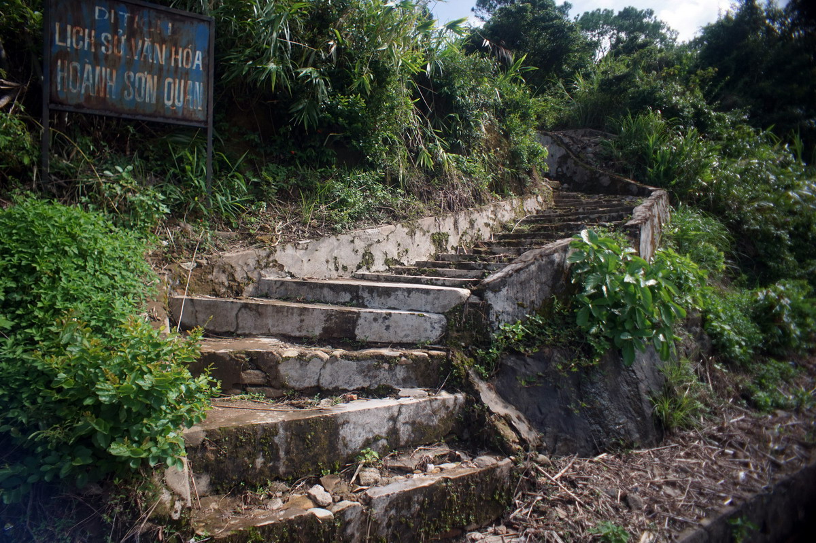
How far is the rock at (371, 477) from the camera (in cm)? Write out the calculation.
Edges: (358, 476), (381, 476)
Actual span ≈ 11.2 cm
Span in pixels = 381 - 358 = 23 px
Focal length ≈ 480 px
Distance = focal length · actual span / span in pixels = 480 · 11.2 / 23 = 233.7 cm
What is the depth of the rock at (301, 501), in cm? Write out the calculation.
Edges: (284, 505), (316, 505)
Actual span ≈ 14.5 cm
Span in pixels = 316 - 284 = 32 px
Distance = focal length · actual span / span in pixels = 480 · 14.5 / 32 = 217.5 cm
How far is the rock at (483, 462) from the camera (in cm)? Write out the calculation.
Edges: (473, 463), (496, 458)
Actual span ≈ 12.2 cm
Span in pixels = √((496 - 473)² + (463 - 458)²) = 24 px
Distance = focal length · actual span / span in pixels = 480 · 12.2 / 24 = 244.0 cm
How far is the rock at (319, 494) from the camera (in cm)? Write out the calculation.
Edges: (311, 487), (330, 505)
Actual span ≈ 12.0 cm
Span in pixels = √((330 - 311)² + (505 - 487)²) = 26 px
Distance = focal length · actual span / span in pixels = 480 · 12.0 / 26 = 221.5 cm
